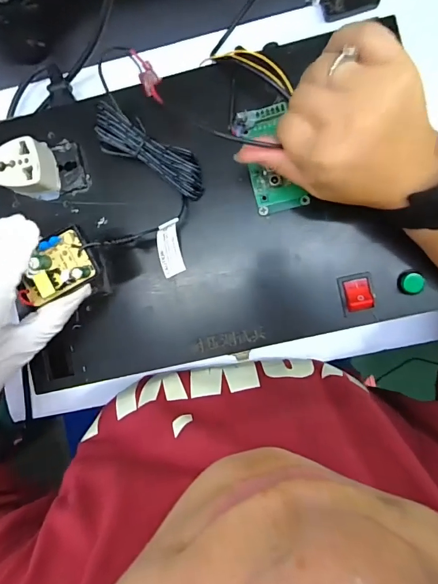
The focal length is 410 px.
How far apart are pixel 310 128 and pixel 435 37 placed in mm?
270

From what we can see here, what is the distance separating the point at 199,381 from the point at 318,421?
4.15 inches

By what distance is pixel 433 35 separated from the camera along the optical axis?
0.39 metres

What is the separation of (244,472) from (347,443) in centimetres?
16.3

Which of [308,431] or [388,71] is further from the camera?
[308,431]

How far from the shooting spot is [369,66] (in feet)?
0.70

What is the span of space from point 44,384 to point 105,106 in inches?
8.95

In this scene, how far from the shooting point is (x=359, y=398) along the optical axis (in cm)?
28.9

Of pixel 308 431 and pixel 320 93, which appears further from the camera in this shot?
pixel 308 431

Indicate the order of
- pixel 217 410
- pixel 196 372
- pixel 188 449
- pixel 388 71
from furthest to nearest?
1. pixel 196 372
2. pixel 217 410
3. pixel 188 449
4. pixel 388 71

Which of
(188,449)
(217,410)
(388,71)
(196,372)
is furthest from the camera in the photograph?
(196,372)

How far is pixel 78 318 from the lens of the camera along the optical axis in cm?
33.4

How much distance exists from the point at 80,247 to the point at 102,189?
79 millimetres

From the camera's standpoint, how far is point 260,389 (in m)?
0.32

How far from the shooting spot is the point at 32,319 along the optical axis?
27.3cm

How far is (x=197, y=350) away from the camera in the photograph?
0.33m

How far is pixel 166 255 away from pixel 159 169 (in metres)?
0.07

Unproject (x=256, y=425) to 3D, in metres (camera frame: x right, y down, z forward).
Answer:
(0.025, 0.090, 0.279)

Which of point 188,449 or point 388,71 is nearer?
point 388,71

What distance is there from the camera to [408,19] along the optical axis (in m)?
0.40

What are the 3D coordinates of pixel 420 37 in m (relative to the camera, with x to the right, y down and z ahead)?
(0.198, -0.250, 0.397)

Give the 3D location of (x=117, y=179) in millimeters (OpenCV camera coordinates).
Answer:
(-84, -93, 334)

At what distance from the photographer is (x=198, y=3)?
323 millimetres
